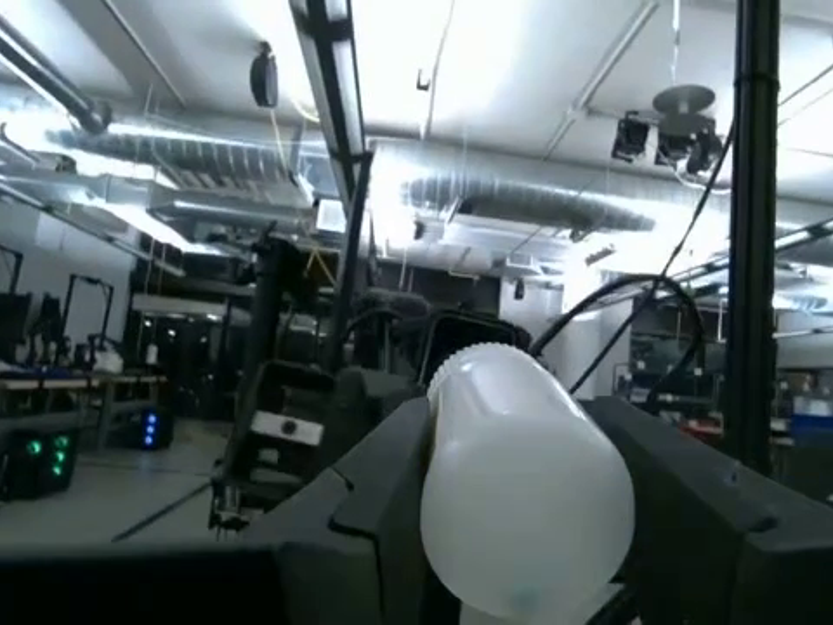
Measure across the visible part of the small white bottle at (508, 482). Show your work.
Actual size ≈ 3.0 cm
Endpoints: (427, 477), (633, 490)
Size in the image = sqrt((633 - 427)^2 + (490 - 477)^2) = 206 px
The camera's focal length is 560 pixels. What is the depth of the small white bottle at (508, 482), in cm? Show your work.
Depth = focal length * actual size / size in the image = 560 * 3.0 / 206 = 8.2 cm
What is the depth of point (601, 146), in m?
4.052
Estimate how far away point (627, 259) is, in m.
5.208
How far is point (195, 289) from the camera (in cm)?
584.6
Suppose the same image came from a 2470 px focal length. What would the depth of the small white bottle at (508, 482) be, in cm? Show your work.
Depth = focal length * actual size / size in the image = 2470 * 3.0 / 206 = 36.0 cm
